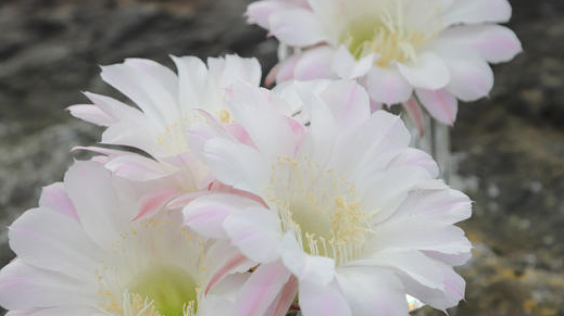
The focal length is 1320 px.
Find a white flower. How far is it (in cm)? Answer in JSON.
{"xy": [331, 212], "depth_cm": 47.3}
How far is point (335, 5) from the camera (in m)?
0.583
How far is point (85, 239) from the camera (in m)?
0.475
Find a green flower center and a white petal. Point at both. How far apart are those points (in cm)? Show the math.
Green flower center: at (168, 293), depth ≈ 48.7 cm
White petal: at (38, 288), depth ≈ 46.1 cm
Difference across the image ≈ 4.3 cm
Depth difference = 48.7 − 46.1 = 2.6 cm
Distance = √(difference across the image² + depth difference²) = √(4.3² + 2.6²) = 5.0 cm
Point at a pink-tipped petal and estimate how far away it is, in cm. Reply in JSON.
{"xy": [213, 213], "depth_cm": 43.1}
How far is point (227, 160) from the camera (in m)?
0.439
